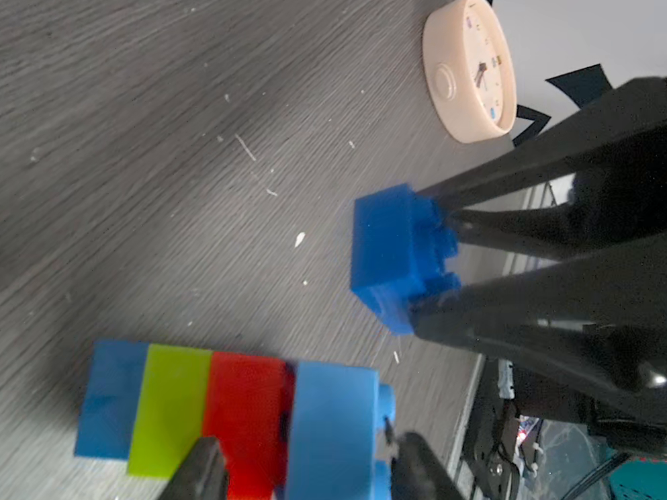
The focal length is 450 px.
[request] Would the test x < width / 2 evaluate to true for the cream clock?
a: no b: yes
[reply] a
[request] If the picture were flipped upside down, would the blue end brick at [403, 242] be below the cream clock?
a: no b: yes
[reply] a
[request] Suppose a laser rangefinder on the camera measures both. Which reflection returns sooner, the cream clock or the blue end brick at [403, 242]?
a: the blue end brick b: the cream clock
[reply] a
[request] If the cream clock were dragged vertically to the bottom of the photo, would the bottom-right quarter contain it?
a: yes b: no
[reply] a
